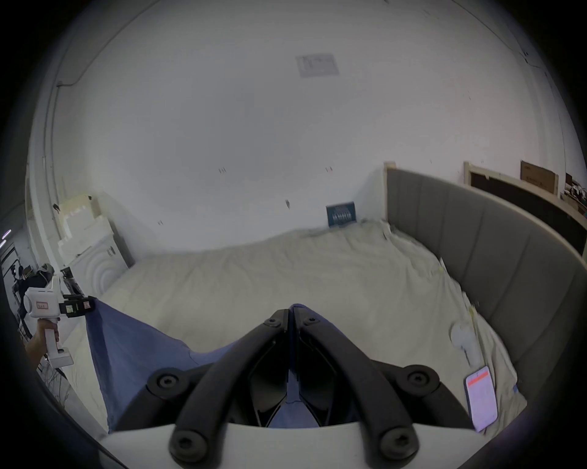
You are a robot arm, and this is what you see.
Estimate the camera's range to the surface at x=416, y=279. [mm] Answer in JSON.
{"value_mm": 470}

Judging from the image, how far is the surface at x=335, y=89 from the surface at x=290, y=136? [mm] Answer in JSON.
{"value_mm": 393}

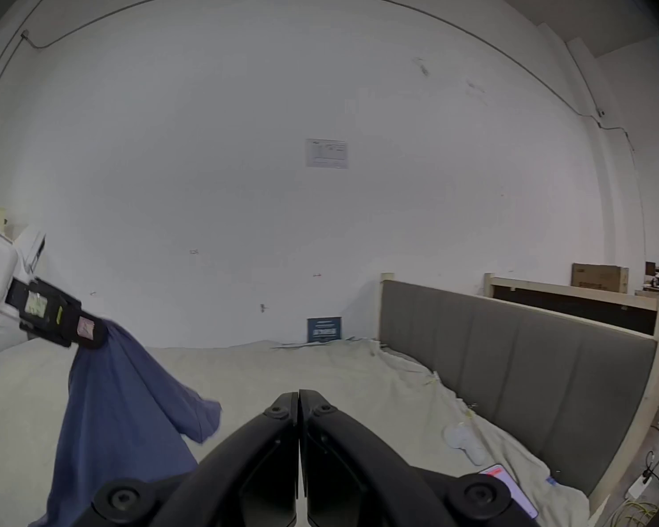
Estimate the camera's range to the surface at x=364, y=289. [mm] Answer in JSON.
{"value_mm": 1314}

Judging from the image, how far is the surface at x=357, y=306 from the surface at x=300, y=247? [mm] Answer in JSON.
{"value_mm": 426}

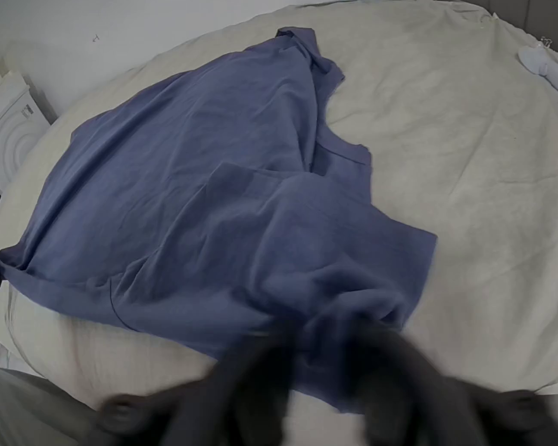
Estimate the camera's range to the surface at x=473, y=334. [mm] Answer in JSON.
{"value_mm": 100}

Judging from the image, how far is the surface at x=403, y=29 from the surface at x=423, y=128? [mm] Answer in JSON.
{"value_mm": 322}

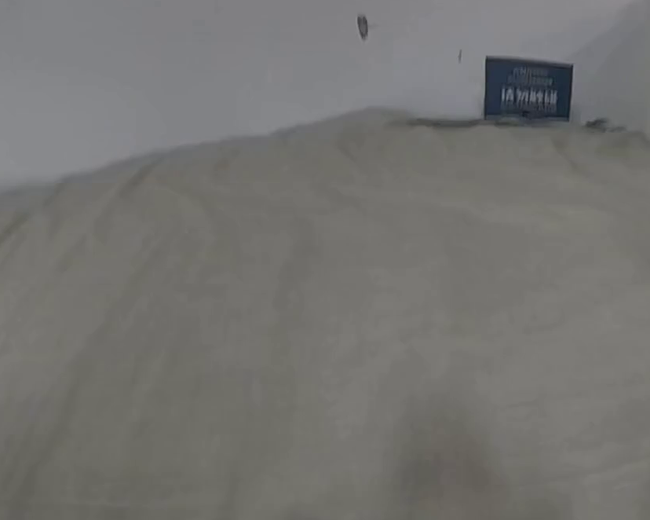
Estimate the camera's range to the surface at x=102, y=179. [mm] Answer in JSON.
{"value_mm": 743}

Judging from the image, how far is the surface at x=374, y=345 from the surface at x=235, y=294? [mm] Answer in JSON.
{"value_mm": 127}

